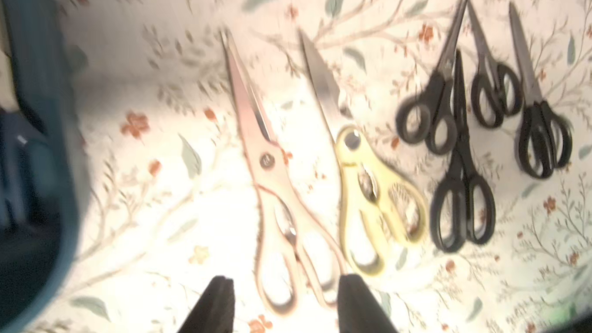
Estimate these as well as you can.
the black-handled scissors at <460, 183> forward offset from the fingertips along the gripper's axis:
15.8 centimeters
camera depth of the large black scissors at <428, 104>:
25.7 centimeters
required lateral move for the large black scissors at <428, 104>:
right
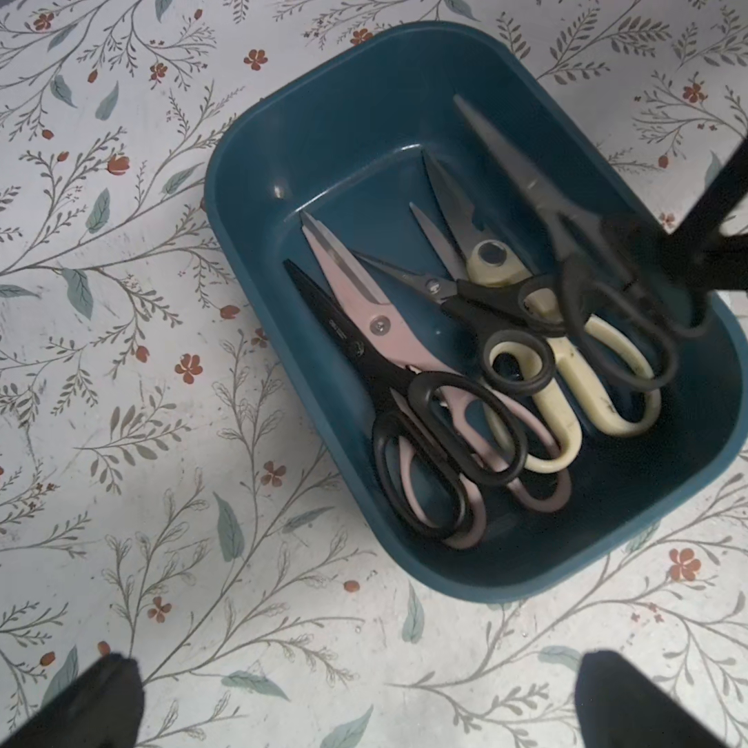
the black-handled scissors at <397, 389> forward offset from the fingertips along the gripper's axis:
15.4 centimeters
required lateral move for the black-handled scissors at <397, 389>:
right
